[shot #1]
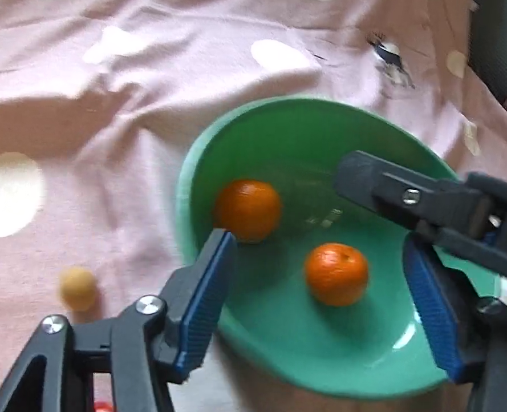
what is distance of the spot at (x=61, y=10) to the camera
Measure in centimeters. 32.2
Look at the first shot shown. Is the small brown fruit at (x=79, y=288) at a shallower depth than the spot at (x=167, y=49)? Yes.
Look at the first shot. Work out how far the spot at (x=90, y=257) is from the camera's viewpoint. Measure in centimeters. 21.5
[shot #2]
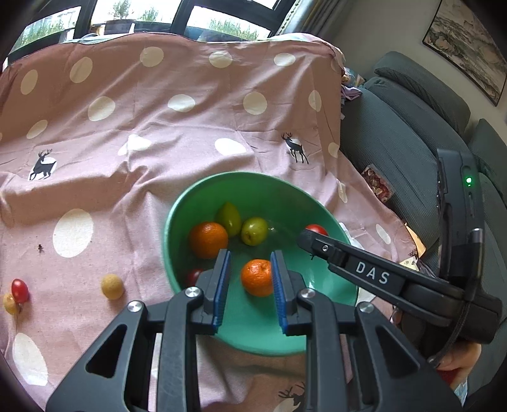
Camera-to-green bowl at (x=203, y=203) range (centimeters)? 21.5
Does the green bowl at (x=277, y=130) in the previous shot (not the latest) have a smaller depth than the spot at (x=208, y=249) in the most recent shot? No.
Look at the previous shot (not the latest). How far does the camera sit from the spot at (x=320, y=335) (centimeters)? 22.5
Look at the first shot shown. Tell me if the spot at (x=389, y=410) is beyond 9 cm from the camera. Yes.
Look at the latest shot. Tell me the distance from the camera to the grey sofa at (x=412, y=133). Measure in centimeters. 54.6
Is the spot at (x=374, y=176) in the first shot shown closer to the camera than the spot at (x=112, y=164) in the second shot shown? Yes.
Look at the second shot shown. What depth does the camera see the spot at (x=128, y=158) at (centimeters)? 22.9
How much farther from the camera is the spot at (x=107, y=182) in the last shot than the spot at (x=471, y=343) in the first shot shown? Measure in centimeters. 13.8
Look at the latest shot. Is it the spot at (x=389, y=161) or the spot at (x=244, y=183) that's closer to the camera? spot at (x=244, y=183)
